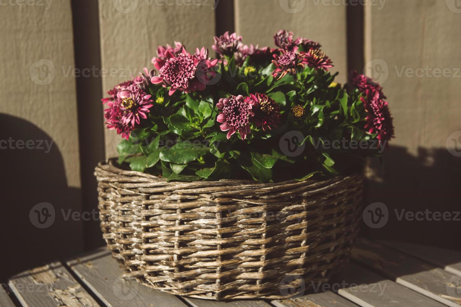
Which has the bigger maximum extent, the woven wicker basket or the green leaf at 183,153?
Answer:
woven wicker basket
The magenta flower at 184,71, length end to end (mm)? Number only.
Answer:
74
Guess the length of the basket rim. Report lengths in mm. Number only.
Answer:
309
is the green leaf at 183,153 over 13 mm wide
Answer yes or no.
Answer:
Yes.
